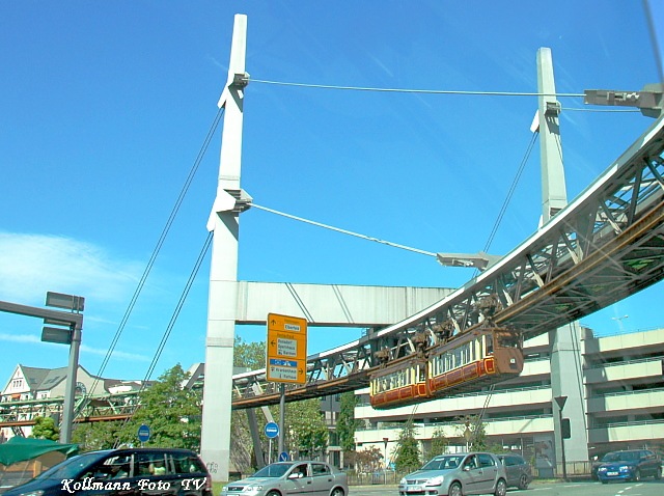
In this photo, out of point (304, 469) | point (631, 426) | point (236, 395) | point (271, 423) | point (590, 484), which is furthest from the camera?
point (236, 395)

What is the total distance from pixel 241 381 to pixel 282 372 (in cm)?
3174

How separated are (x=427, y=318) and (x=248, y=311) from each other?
27.9ft

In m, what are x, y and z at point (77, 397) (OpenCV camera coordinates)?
(-30.16, 17.75, 78.94)

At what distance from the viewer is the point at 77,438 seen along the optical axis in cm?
7275

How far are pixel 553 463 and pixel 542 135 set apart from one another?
2456 centimetres

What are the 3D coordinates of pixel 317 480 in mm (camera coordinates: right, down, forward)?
(-457, 7593, 21734)

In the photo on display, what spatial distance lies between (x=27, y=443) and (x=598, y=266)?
2062 centimetres

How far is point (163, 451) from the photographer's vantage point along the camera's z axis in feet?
52.4

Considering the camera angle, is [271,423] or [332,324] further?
[332,324]

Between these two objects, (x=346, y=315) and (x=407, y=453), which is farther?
(x=407, y=453)

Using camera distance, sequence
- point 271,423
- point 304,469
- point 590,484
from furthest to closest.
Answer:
1. point 590,484
2. point 271,423
3. point 304,469

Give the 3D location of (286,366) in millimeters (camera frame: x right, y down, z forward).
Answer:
(-1844, 4853, 27234)

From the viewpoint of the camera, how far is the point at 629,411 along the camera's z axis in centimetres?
3878

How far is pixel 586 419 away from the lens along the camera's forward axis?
4119 cm

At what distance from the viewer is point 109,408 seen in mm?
68688

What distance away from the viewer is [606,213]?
17.3m

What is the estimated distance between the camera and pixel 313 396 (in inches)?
1869

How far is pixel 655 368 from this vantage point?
31.8 metres

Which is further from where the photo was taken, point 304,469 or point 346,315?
point 346,315

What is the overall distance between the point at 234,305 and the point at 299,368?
5592 mm

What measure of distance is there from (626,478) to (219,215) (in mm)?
22519

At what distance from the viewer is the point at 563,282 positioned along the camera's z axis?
19.7m
